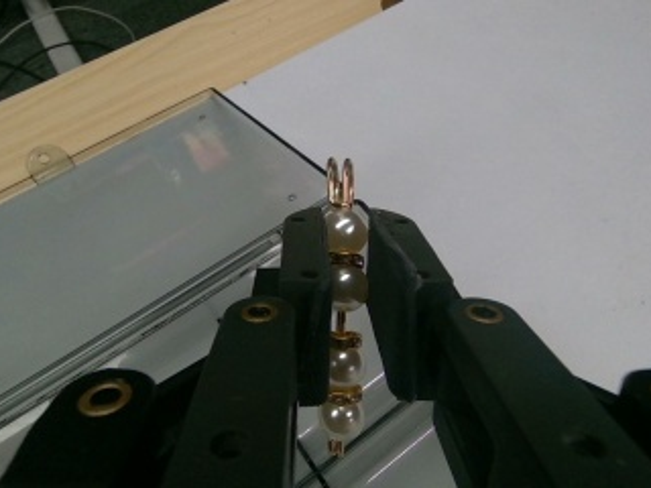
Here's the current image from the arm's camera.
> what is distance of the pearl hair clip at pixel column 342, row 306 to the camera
I'd say 4.2 inches.
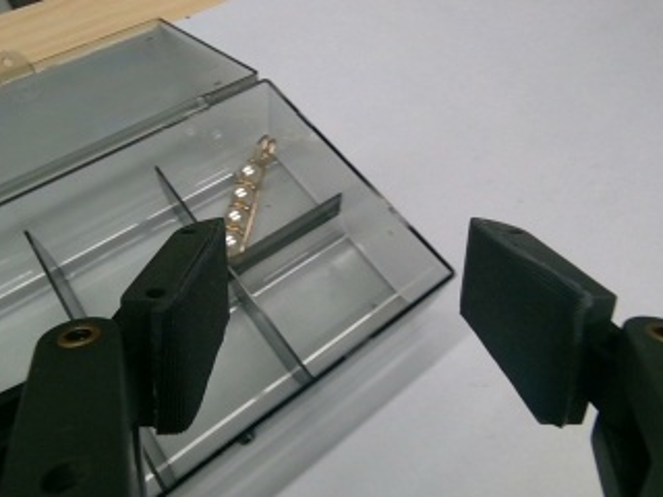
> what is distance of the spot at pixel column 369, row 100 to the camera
I'd say 10.3 inches.
